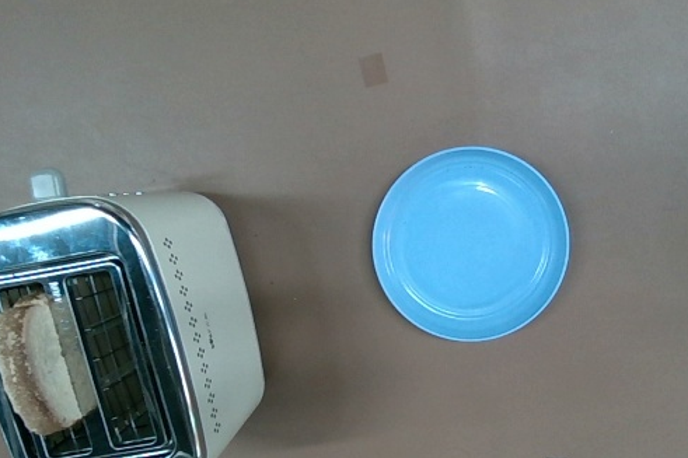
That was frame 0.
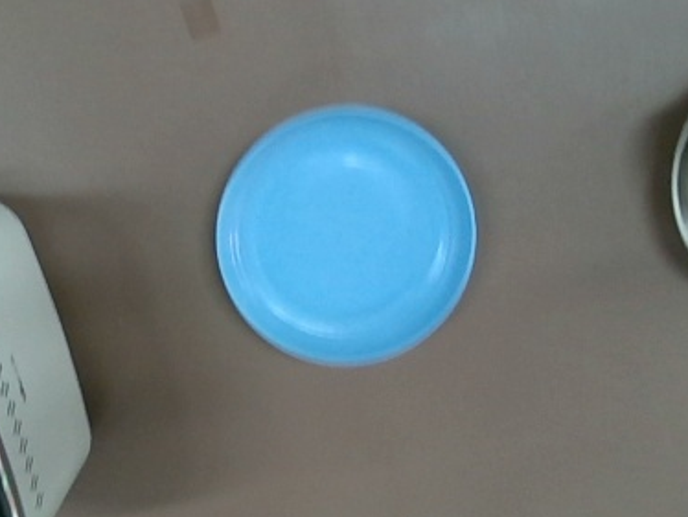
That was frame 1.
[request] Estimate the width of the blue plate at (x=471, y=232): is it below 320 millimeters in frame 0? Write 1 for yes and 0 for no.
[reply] 1
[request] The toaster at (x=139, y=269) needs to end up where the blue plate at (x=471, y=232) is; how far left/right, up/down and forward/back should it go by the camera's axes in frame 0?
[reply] Right 259 millimeters, up 37 millimeters, forward 166 millimeters
